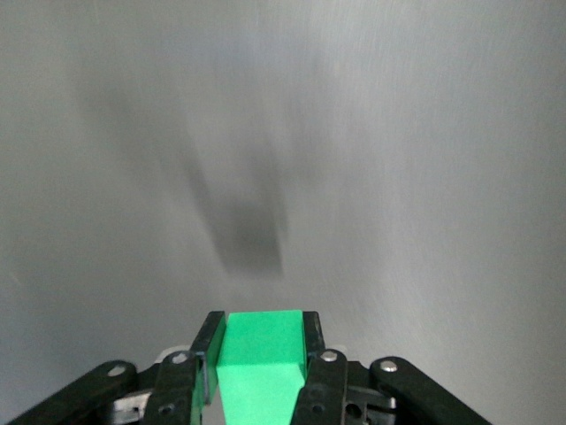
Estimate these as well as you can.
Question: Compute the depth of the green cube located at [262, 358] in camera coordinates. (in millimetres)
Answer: Looks like 130 mm.

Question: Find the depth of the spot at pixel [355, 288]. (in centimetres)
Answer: Roughly 21.4 cm.

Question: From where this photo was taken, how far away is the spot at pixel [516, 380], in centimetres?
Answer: 22.0 cm or so.

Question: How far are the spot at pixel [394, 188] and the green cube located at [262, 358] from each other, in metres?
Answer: About 0.119 m apart.

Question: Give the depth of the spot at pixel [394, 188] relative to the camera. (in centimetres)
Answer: The spot at pixel [394, 188] sits about 19.5 cm away.

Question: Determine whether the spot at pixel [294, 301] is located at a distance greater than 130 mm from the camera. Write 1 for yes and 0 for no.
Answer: 1

